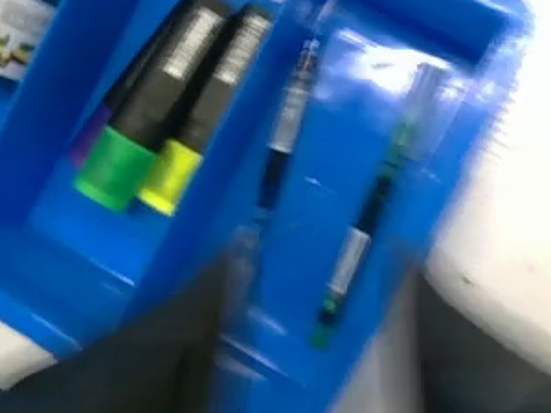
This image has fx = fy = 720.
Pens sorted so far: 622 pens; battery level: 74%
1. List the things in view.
Blue tray, markers, pens, gripper fingers
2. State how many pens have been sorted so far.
So far, 622 pens have been sorted.
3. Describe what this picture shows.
A blurry close-up of a blue divided tray on a pale surface, with chunky markers in one compartment and two slim pens in another, and dark gripper parts along the bottom edge.
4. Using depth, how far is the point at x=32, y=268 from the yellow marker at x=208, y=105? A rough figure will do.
approx. 4 inches
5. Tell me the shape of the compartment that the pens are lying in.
Long rectangle
